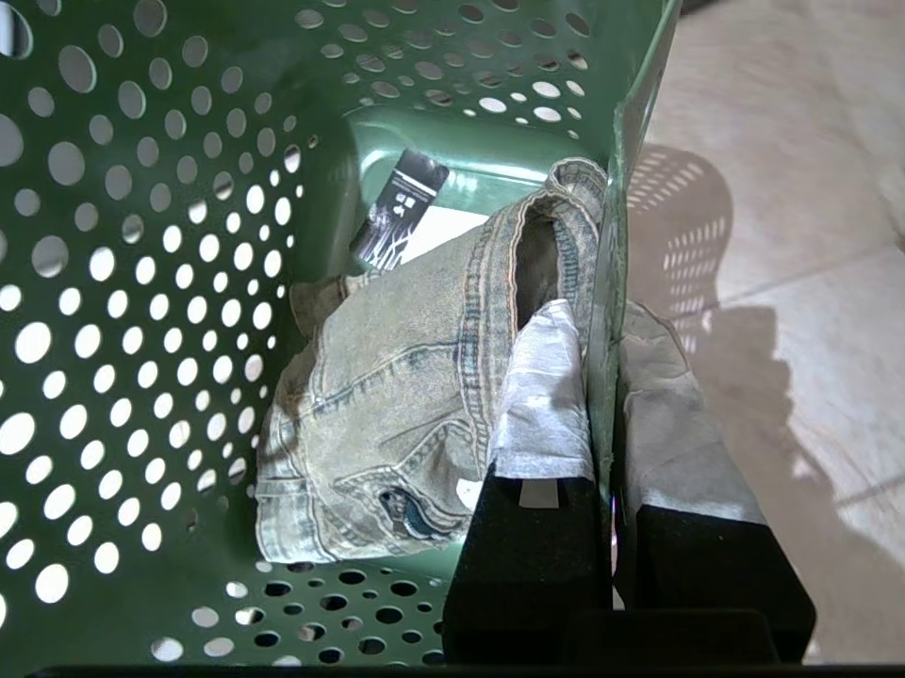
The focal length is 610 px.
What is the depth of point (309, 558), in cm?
30.3
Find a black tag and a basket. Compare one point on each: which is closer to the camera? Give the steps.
Black tag: pixel (418, 175), depth ≈ 39.2 cm
Basket: pixel (174, 137), depth ≈ 24.3 cm
Depths: 24.3 < 39.2
Closer to the camera: basket
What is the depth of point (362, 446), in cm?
27.4
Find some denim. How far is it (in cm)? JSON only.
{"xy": [363, 441], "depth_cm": 27.4}
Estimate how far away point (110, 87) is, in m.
0.21
